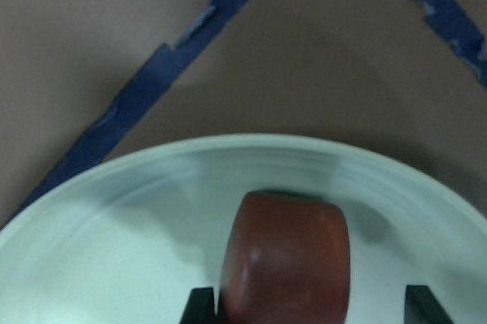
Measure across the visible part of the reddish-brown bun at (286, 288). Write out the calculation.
Real size ≈ 3.8 cm
Edge pixels: (220, 284), (349, 292)
Size in pixels = √((349 − 220)² + (292 − 284)²) = 129 px
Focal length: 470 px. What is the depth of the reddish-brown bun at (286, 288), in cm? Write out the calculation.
Depth = focal length × real size ÷ size in pixels = 470 × 3.8 ÷ 129 = 13.8 cm
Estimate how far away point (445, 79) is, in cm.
15.0
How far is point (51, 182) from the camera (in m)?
0.157
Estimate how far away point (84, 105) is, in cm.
14.6
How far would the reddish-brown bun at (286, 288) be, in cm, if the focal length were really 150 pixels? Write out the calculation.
Depth = focal length × real size ÷ size in pixels = 150 × 3.8 ÷ 129 = 4.4 cm
